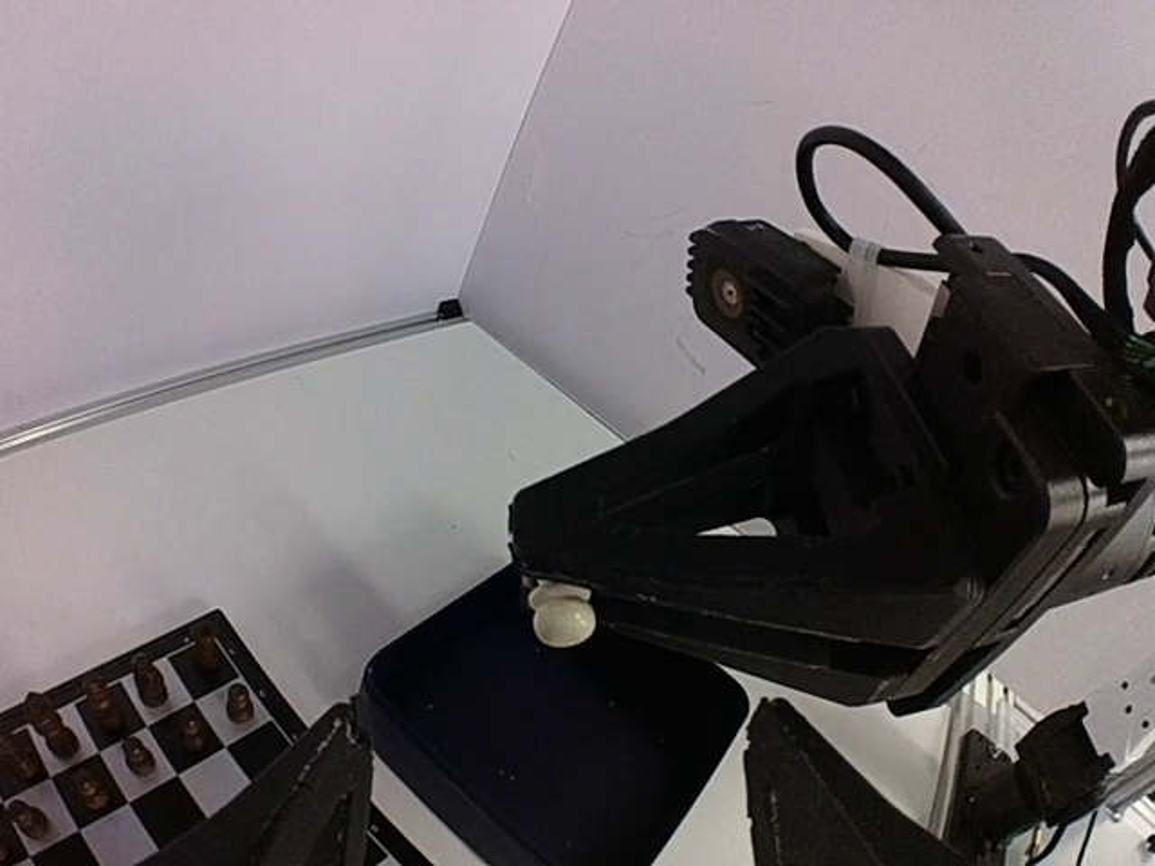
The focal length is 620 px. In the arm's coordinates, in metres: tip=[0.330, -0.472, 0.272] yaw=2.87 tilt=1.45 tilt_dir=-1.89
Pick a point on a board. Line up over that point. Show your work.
Board: at (154, 807)
Spot straight below the gripper: below the image
Offset right in the image: about -0.116 m
Offset up in the image: about 0.029 m
Image right, in the arm's axes = (cos(yaw), sin(yaw)) = (cos(2.87), sin(2.87)) = (-0.963, 0.268)
Image up, in the arm's axes = (-sin(yaw), cos(yaw)) = (-0.268, -0.963)
Move = offset right * image right + offset up * image up = -0.116 * (-0.963, 0.268) + 0.029 * (-0.268, -0.963) = (0.104, -0.059) m
New position = tip + move = (0.330, -0.472) + (0.104, -0.059) = (0.434, -0.531) m
Length of the move = sqrt(0.104^2 + (-0.059)^2) = 0.120 m
Lined up already (within 0.02 m)? 0.120 >= 0.02, so no
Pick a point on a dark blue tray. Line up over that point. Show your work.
Dark blue tray: at (554, 756)
Spot straight below the gripper: below the image
Offset right in the image: about 0.097 m
Offset up in the image: about 0.128 m
Image right, in the arm's axes = (cos(yaw), sin(yaw)) = (cos(2.87), sin(2.87)) = (-0.963, 0.268)
Image up, in the arm's axes = (-sin(yaw), cos(yaw)) = (-0.268, -0.963)
Move = offset right * image right + offset up * image up = 0.097 * (-0.963, 0.268) + 0.128 * (-0.268, -0.963) = (-0.128, -0.097) m
New position = tip + move = (0.330, -0.472) + (-0.128, -0.097) = (0.202, -0.569) m
Length of the move = sqrt((-0.128)^2 + (-0.097)^2) = 0.161 m
Lined up already (within 0.02 m)? 0.161 >= 0.02, so no
